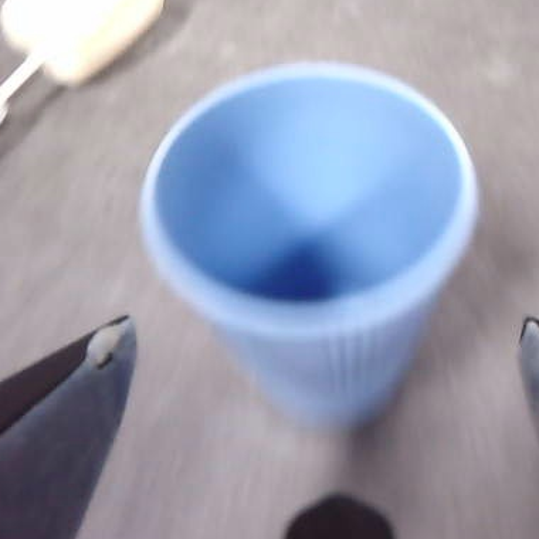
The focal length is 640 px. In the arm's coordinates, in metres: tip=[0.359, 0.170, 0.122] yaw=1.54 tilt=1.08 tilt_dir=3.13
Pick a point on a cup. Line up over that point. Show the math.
Cup: at (309, 196)
Going straight down, the gripper lands at: (328, 333)
Error right in the image ≈ -0.007 m
Error up in the image ≈ 0.065 m
Image right, in the arm's axes = (cos(yaw), sin(yaw)) = (cos(1.54), sin(1.54)) = (0.031, 1.000)
Image up, in the arm's axes = (-sin(yaw), cos(yaw)) = (-1.000, 0.031)
Move = error right × image right + error up × image up = -0.007 × (0.031, 1.000) + 0.065 × (-1.000, 0.031) = (-0.065, -0.005) m
New position = tip + move = (0.359, 0.170) + (-0.065, -0.005) = (0.294, 0.165) m
Length of the move = √((-0.065)² + (-0.005)²) = 0.065 m
Lined up to begin with (within 0.02 m)? 0.065 ≥ 0.02, so no
